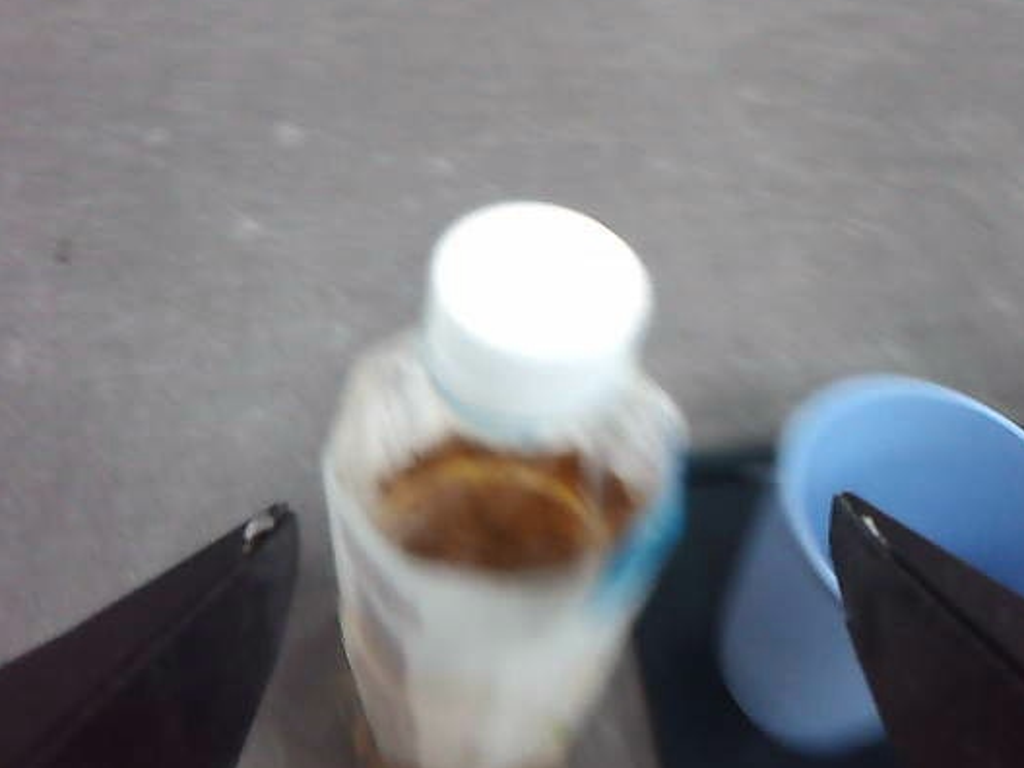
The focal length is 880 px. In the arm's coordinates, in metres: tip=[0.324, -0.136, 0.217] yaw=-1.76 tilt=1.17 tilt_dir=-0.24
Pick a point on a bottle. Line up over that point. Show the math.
Bottle: pixel (516, 489)
Going straight down, the gripper lands at: (559, 596)
Offset right in the image ≈ -0.008 m
Offset up in the image ≈ 0.010 m
Image right, in the arm's axes = (cos(yaw), sin(yaw)) = (cos(-1.76), sin(-1.76)) = (-0.188, -0.982)
Image up, in the arm's axes = (-sin(yaw), cos(yaw)) = (0.982, -0.188)
Move = offset right × image right + offset up × image up = -0.008 × (-0.188, -0.982) + 0.010 × (0.982, -0.188) = (0.011, 0.006) m
Target = tip + move = (0.324, -0.136) + (0.011, 0.006) = (0.335, -0.130) m
Length of the move = √(0.011² + 0.006²) = 0.013 m
Lined up already (within 0.02 m)? 0.013 < 0.02, so yes
